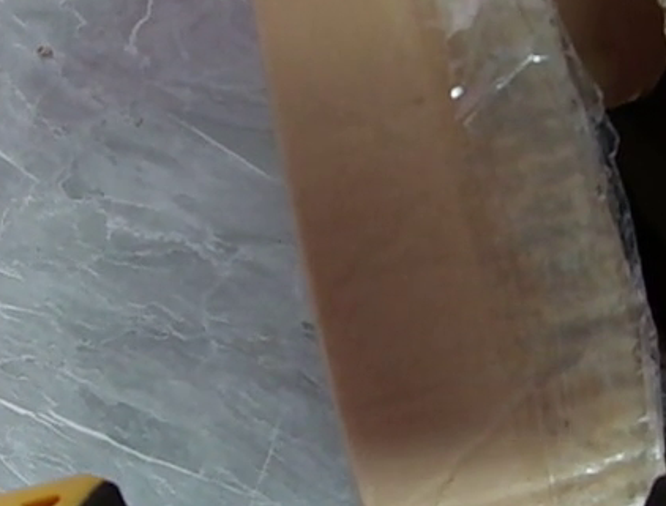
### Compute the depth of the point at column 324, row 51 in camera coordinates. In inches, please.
5.7

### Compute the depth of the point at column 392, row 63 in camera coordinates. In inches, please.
5.6

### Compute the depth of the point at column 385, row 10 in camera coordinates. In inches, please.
5.7

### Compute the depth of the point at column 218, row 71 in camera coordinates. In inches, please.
12.4

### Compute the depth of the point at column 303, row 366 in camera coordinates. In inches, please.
12.0

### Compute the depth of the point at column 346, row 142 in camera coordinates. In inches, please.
5.6

